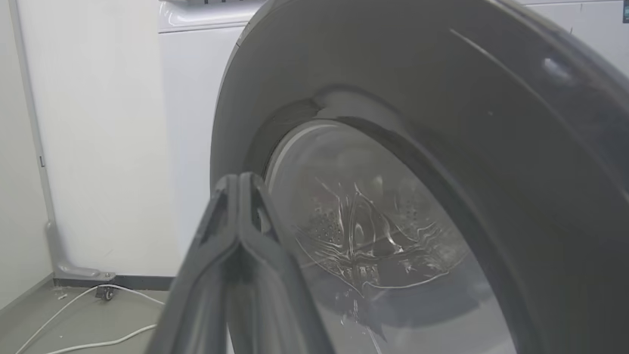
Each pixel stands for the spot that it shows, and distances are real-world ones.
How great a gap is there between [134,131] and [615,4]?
1.070 metres

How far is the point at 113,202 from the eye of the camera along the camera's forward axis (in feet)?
3.650

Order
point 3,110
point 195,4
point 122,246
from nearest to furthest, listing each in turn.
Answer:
point 195,4
point 3,110
point 122,246

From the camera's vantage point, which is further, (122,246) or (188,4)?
(122,246)

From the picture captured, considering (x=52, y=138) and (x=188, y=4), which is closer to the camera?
(x=188, y=4)

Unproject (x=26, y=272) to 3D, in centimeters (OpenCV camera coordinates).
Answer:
(-88.7, 30.1, 102.2)

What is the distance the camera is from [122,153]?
1.067 metres

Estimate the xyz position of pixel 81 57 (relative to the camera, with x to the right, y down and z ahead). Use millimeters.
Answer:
(-691, -357, 989)

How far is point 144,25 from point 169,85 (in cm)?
67.1

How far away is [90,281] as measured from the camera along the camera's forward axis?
115.6 centimetres

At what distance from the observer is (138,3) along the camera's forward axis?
947 millimetres

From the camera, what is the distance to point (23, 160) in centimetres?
100.1

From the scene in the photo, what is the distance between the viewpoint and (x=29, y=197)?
1.031 meters

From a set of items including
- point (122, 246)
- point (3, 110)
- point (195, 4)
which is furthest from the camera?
point (122, 246)

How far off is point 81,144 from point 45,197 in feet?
0.759

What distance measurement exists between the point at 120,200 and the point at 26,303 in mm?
436

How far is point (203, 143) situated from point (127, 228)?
84.9 centimetres

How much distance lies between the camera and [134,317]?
1.049m

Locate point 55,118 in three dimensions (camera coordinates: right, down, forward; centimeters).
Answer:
(-81.3, -18.3, 104.4)

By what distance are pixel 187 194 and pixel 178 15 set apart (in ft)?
0.753

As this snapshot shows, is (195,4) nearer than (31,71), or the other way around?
(195,4)

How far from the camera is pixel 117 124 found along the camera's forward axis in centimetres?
104.3

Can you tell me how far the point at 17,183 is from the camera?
980 millimetres
